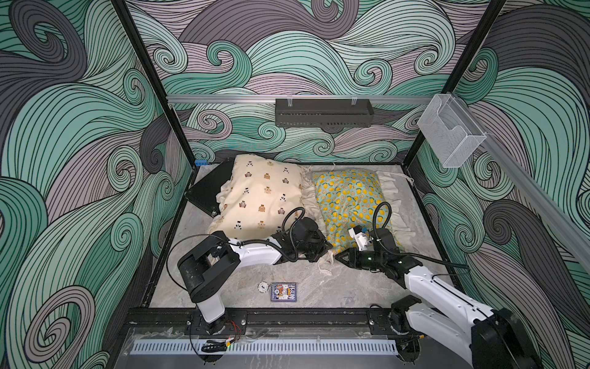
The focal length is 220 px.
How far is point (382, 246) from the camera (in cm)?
65.2
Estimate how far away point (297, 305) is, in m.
0.79
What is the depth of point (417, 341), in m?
0.71
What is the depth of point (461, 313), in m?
0.46
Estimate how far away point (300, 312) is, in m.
0.78
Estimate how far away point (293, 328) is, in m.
0.74
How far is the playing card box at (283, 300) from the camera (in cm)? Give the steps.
Opposite edges: (270, 300), (296, 301)
Physical size ≈ 9.2 cm
Size in pixels = √((296 − 270)² + (301 − 300)²) = 26 px
Distance from the camera = focal length × physical size / size in pixels = 220 × 9.2 / 26 = 77.8 cm
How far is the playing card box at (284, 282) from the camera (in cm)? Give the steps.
Opposite edges: (271, 282), (296, 282)
Physical size ≈ 9.2 cm
Size in pixels = 296 − 271 = 25 px
Distance from the camera = focal length × physical size / size in pixels = 220 × 9.2 / 25 = 81.0 cm
